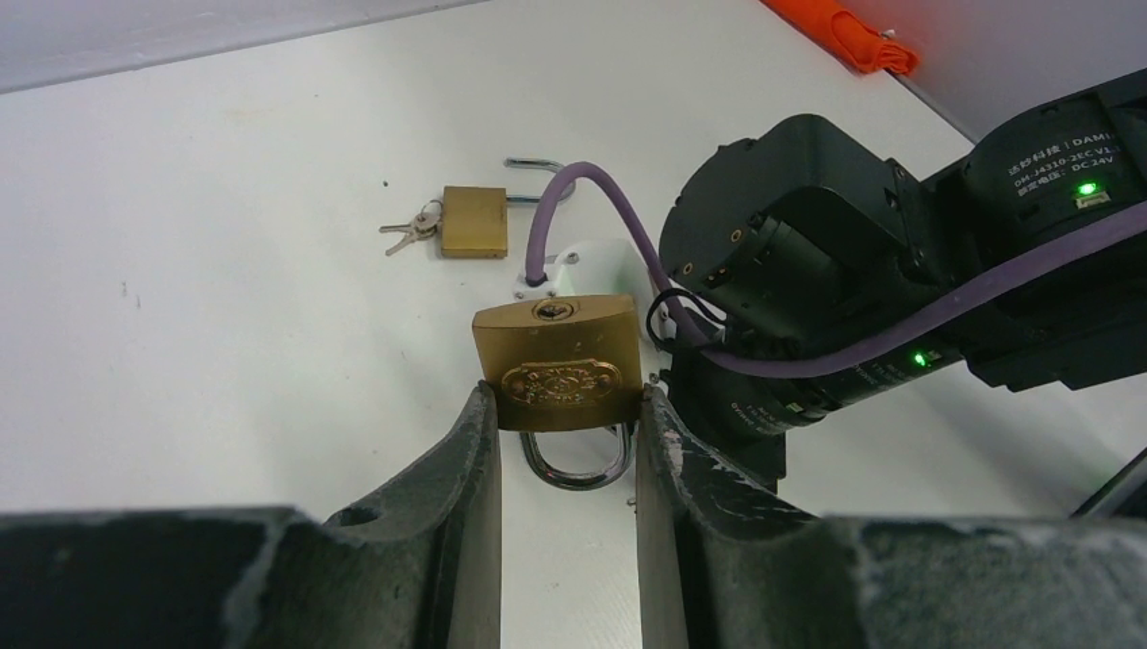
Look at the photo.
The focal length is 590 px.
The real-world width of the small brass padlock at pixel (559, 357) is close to 36mm.
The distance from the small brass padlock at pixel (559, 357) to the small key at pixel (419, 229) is 356mm.
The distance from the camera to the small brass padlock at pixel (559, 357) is 131mm.
